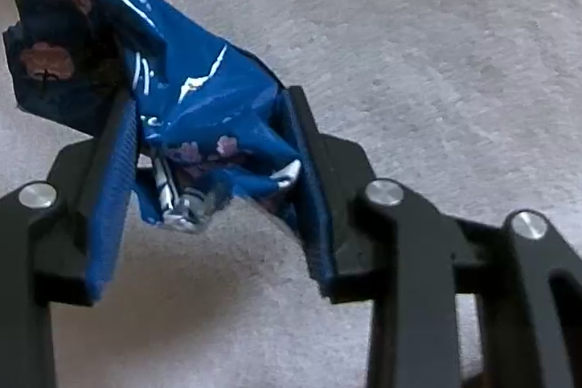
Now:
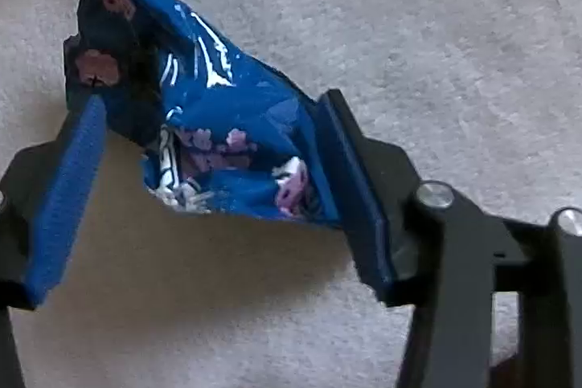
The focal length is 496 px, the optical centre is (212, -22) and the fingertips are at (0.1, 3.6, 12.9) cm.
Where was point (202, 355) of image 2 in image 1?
[202, 367]
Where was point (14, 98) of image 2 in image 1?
[21, 126]
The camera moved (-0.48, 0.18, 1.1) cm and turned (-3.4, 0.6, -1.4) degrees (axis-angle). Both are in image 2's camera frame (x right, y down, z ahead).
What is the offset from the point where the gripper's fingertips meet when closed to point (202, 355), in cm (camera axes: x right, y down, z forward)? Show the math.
In image 1: (202, 367)
Lens distortion: too large to triangulate
Depth by eye ≈ 12.7 cm
Right of the camera ≈ -0.3 cm
Down from the camera ≈ 12.4 cm
Offset = (right, down, depth) − fingertips = (-0.3, 12.4, 12.7) − (0.1, 3.6, 12.9) = (-0.4, 8.8, -0.2) cm
Between the fingers? no
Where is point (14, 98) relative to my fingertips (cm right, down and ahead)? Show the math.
In image 1: (21, 126)
Lens distortion: too large to triangulate
Depth by eye ≈ 18.3 cm
Right of the camera ≈ -7.9 cm
Down from the camera ≈ 4.8 cm
Offset = (right, down, depth) − fingertips = (-7.9, 4.8, 18.3) − (0.1, 3.6, 12.9) = (-8.0, 1.2, 5.4) cm
Between the fingers? no
